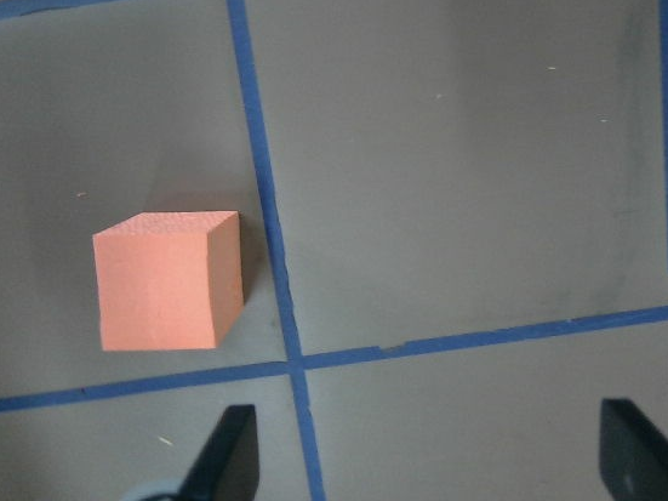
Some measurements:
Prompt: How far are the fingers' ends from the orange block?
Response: Roughly 174 millimetres

